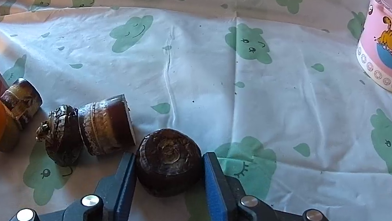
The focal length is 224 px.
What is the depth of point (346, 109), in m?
0.142
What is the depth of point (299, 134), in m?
0.133
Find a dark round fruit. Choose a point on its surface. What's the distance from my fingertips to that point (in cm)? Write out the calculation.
Where the fingertips would meet: pixel (169, 161), depth ≈ 12.9 cm
Dark round fruit: pixel (169, 165), depth ≈ 10.8 cm
Forward = object depth - fingertip depth = 10.8 - 12.9 = -2.1 cm
Right of the fingertips ≈ 0.0 cm
Down from the fingertips ≈ -0.4 cm
Total distance = √(forward² + right² + down²) = √((-2.1)² + 0.0² + (-0.4)²) = 2.1 cm
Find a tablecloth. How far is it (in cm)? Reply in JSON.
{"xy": [201, 39], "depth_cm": 21.0}
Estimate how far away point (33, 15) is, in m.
0.296
